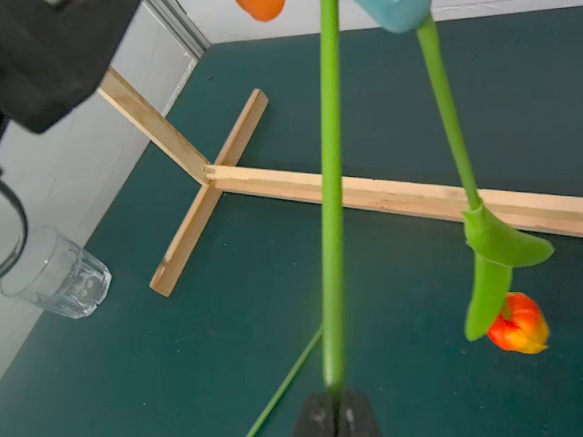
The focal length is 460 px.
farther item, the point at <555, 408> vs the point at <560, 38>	The point at <560, 38>.
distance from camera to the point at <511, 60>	46.9 cm.
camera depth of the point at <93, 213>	75.0 cm.
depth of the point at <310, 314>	44.3 cm.
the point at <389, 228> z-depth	44.3 cm.
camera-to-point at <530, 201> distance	34.5 cm.
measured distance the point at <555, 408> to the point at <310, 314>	20.7 cm.
